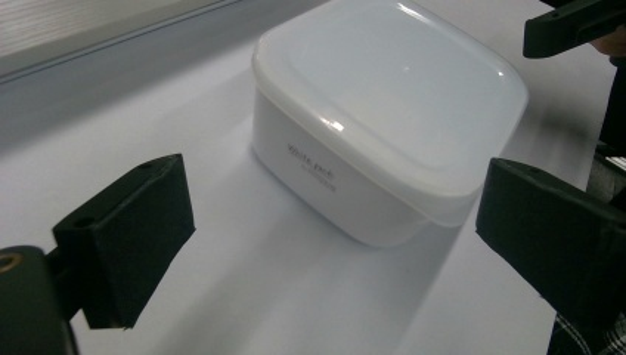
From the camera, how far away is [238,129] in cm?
19.2

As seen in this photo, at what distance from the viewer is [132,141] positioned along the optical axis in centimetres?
17.0

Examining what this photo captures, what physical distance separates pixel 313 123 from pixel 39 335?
96 millimetres

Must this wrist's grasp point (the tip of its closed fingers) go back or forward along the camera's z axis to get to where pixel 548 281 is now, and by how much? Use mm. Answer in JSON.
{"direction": "back", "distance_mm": 39}

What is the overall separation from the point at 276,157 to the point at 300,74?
4.6 centimetres

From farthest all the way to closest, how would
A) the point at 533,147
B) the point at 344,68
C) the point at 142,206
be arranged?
1. the point at 533,147
2. the point at 344,68
3. the point at 142,206

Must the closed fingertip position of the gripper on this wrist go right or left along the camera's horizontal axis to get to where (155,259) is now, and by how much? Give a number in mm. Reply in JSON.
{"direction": "left", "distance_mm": 48}

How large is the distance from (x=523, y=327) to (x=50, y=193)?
0.239 metres

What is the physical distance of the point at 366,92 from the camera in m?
0.134

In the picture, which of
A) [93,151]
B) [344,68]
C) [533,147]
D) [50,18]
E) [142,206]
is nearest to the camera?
[142,206]

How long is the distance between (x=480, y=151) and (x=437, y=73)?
0.047 m

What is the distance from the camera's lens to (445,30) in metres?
0.178

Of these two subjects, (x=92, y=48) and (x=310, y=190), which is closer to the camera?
(x=310, y=190)

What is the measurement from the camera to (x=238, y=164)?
0.583 feet

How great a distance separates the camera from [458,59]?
0.166m

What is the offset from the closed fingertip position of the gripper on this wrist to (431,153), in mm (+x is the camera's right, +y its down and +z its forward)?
(36, -11, 12)

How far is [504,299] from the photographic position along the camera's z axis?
17.0cm

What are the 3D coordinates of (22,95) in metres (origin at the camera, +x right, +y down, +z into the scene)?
(-0.155, -0.044, 0.169)

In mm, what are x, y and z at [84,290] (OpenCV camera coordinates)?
(-45, 22, 63)

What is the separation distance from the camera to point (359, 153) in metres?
0.118

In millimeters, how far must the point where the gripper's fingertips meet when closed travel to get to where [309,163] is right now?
36

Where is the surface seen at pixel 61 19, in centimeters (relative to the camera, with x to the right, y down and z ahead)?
(-14.8, -9.3, 18.7)

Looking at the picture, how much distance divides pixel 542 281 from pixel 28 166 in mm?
204

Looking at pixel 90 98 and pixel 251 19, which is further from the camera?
pixel 251 19

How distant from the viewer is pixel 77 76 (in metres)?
0.185

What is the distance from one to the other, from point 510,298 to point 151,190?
184mm

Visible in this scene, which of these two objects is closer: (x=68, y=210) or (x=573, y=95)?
(x=68, y=210)
